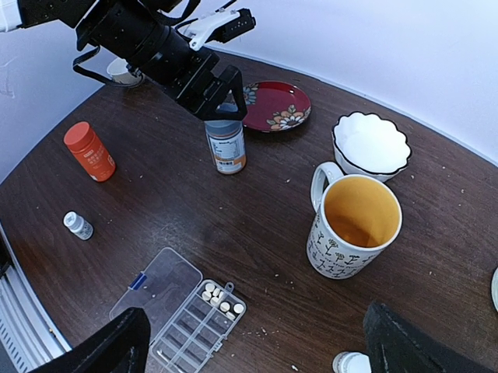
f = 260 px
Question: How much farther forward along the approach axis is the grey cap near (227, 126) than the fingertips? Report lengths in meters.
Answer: Looks like 0.280 m.

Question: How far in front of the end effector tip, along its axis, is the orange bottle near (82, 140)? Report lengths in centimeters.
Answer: Looks like 28.6 cm.

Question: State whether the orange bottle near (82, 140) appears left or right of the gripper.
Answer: The orange bottle near (82, 140)? left.

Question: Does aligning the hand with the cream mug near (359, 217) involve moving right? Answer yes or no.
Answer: yes

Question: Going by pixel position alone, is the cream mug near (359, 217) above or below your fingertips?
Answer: In the photo, the cream mug near (359, 217) is above the fingertips.

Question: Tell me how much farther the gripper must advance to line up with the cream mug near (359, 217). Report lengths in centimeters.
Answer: Approx. 20.4 cm.

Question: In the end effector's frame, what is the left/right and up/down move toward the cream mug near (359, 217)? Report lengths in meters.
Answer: Shift 0.130 m to the right and 0.075 m down.

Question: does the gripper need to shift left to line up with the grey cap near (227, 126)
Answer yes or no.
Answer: yes

